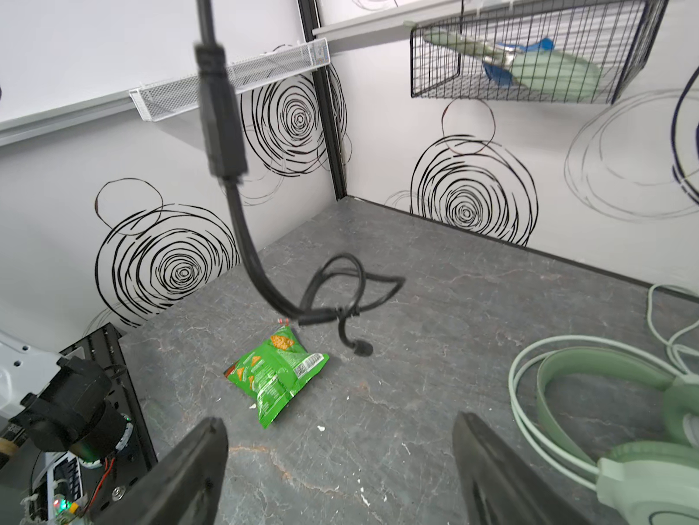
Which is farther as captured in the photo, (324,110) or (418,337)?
(324,110)

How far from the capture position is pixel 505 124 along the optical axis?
1.945 ft

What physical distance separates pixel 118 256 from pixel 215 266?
219mm

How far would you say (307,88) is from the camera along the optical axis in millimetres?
824

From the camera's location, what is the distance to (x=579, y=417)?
1.231 feet

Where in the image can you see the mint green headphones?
(691,480)

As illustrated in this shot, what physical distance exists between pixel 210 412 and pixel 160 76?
24.09 inches

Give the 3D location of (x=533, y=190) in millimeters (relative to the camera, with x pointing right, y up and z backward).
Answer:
(372, 138, -609)

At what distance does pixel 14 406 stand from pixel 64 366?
52mm

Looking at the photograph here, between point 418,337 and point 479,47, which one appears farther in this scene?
point 418,337

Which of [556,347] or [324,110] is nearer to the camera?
[556,347]

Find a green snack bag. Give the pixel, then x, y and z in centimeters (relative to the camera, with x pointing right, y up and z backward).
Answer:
[279,372], at (-10.5, -15.3, -43.0)

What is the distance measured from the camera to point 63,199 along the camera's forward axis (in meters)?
0.536

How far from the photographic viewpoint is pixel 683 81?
410 mm

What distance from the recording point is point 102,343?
1.976ft

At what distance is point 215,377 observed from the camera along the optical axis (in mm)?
498

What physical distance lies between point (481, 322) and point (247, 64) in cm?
70.0

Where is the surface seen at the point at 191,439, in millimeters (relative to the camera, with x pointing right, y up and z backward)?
(-43, -45, -78)

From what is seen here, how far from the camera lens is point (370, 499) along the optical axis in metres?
0.340
